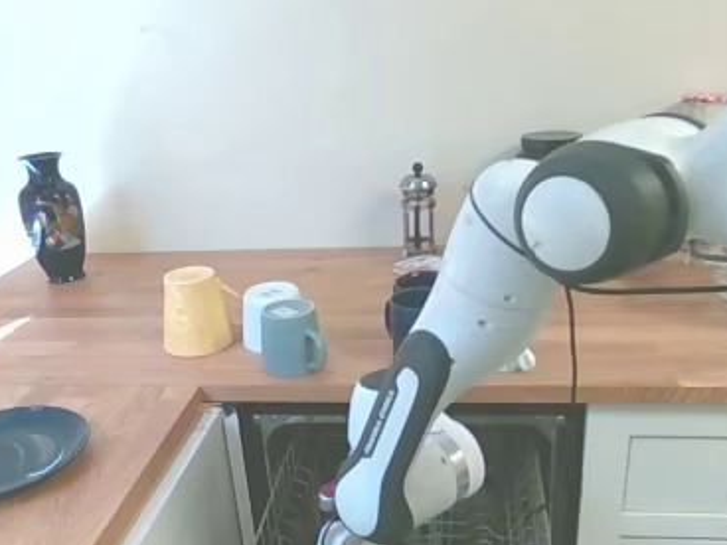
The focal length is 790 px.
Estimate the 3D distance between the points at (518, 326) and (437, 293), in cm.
8.3
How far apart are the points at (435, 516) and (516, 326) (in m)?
0.232
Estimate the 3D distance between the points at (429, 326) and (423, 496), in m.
0.182
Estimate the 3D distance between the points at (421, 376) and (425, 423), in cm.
4.6
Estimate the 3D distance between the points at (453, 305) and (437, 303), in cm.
2.1
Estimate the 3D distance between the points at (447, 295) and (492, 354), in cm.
6.9
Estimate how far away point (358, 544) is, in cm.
96.8
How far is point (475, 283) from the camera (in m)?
0.724
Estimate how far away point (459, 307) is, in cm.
72.4
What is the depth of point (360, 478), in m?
0.813
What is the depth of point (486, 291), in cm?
71.6
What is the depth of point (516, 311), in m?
0.708
